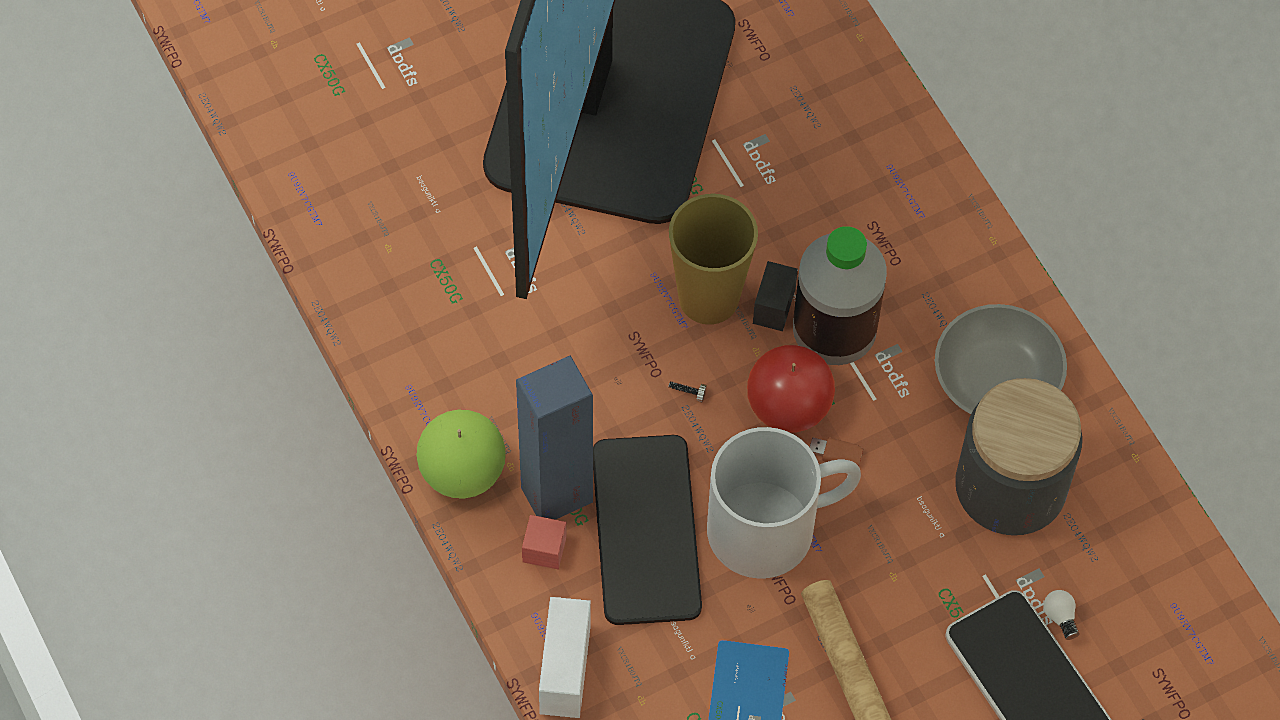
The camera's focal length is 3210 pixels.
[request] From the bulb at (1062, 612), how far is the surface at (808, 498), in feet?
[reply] 0.7
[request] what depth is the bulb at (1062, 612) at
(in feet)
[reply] 7.9
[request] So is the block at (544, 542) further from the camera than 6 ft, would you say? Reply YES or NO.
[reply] YES.
